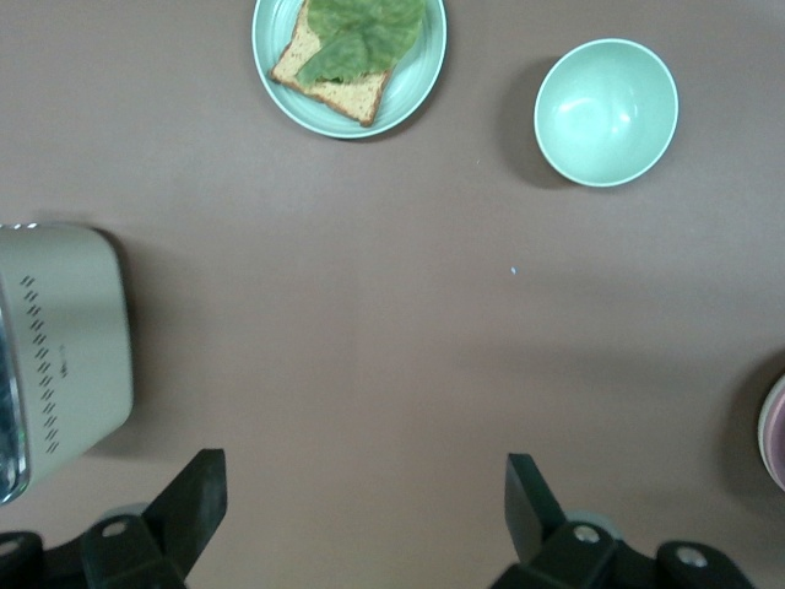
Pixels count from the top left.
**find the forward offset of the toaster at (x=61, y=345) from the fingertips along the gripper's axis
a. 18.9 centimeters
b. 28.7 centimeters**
b. 28.7 centimeters

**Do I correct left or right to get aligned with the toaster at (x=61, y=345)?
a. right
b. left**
b. left

